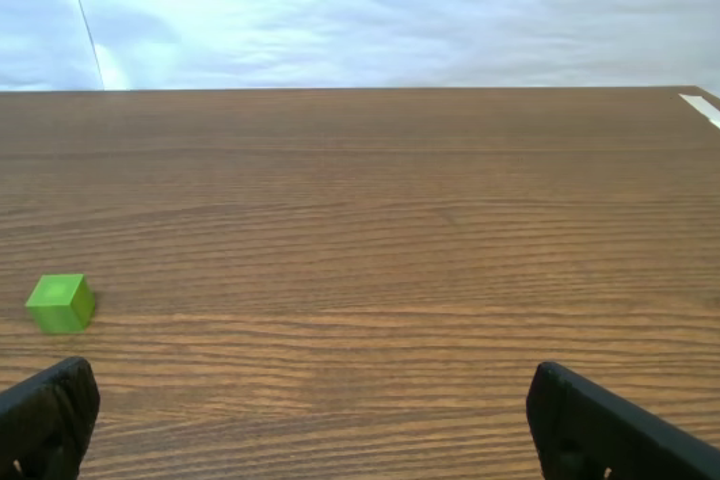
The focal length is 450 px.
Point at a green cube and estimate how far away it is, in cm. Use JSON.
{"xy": [60, 304], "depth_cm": 26.7}
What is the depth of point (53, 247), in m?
0.340
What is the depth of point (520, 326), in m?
0.285
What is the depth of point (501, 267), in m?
0.326
